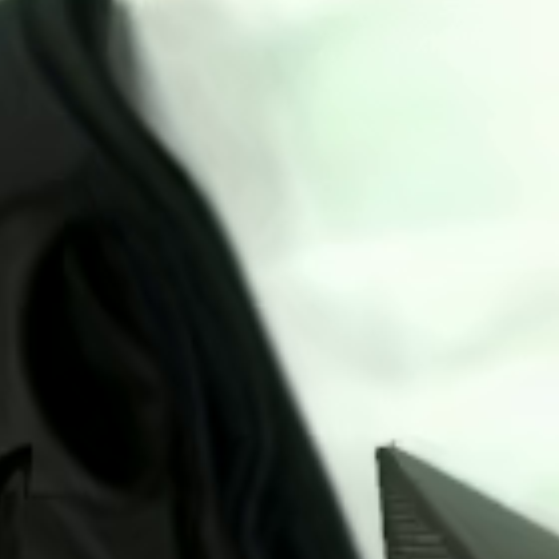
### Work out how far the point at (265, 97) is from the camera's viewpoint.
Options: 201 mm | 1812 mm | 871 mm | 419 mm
201 mm

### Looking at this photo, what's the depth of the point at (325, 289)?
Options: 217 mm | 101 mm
217 mm

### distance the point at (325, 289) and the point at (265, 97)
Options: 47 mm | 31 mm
47 mm

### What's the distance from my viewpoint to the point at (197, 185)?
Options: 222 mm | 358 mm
222 mm

